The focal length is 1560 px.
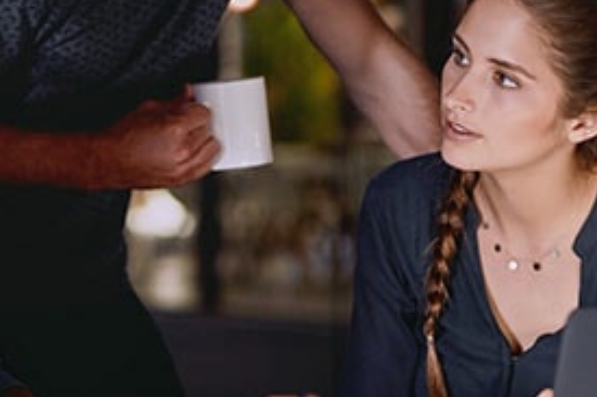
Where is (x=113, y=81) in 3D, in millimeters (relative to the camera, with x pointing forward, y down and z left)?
(2474, -186, 292)

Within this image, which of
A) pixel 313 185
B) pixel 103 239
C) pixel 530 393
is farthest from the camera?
pixel 313 185

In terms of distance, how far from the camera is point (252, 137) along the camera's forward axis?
2.43 m

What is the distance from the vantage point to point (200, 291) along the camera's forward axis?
7.51 meters

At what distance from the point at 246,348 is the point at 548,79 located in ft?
15.6

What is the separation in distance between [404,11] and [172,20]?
99.7 inches

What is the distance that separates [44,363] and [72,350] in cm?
5

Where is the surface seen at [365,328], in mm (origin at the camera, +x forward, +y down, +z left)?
(2288, 189, -98)

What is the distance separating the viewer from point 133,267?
2.95 metres

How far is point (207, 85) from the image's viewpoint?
8.03 feet

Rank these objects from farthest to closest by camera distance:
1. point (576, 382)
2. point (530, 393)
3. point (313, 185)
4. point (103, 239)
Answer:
point (313, 185) > point (103, 239) > point (530, 393) > point (576, 382)

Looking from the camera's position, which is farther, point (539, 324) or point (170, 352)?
point (170, 352)

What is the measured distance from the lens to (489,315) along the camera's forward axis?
2.28 m

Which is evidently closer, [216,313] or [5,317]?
[5,317]

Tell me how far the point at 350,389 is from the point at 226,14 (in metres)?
0.74

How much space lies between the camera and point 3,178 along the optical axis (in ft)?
7.95

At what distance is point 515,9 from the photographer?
91.9 inches

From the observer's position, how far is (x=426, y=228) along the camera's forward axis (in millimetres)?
2339

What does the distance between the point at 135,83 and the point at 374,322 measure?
56cm

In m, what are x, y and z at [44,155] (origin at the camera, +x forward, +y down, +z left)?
(2.47, -0.07, 0.40)

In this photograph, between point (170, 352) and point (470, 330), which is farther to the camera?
point (170, 352)

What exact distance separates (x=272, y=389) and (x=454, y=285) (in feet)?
12.0

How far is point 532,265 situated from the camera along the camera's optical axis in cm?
233
